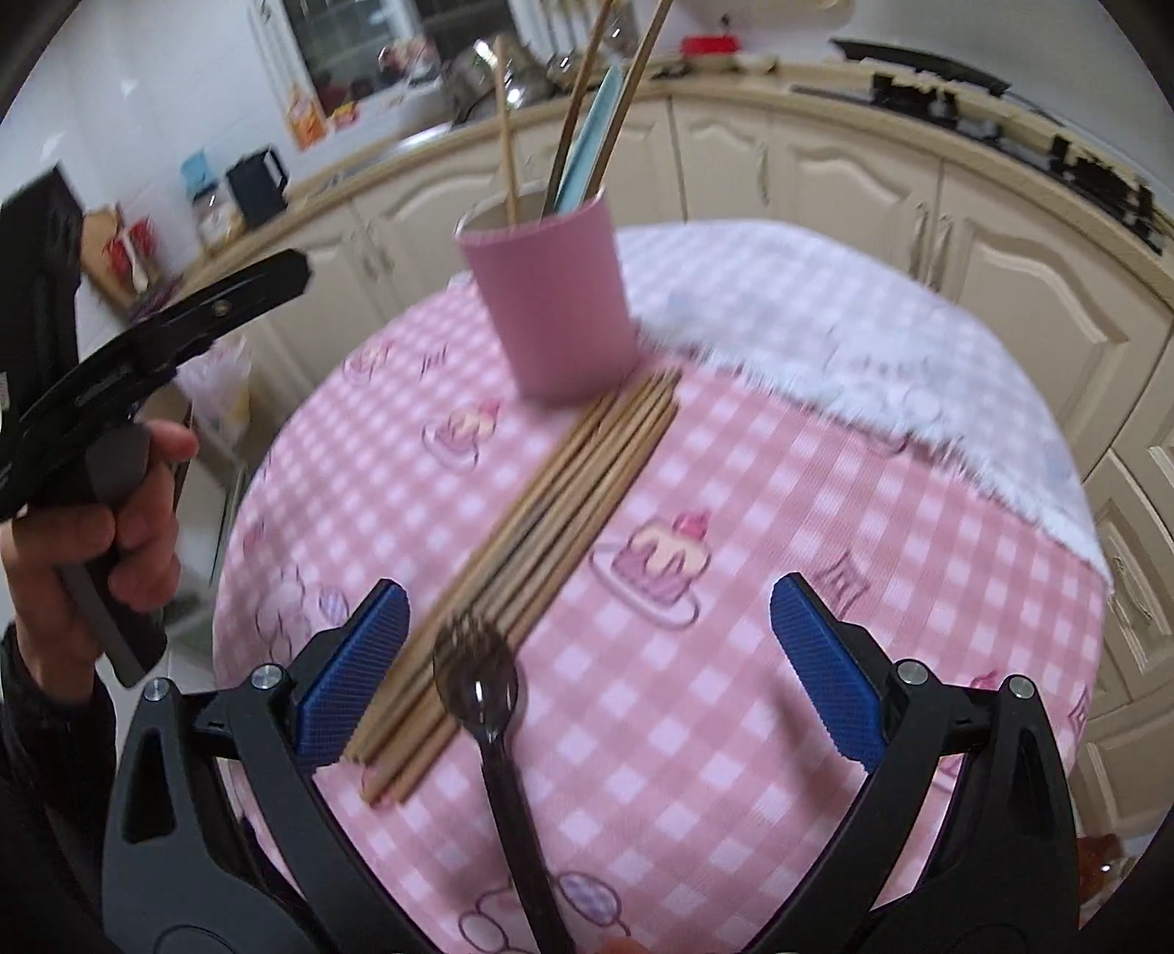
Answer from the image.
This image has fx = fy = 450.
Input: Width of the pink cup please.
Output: It measures about 7 cm.
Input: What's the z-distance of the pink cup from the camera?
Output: 20 cm or so.
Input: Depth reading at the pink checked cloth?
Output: Roughly 13 cm.
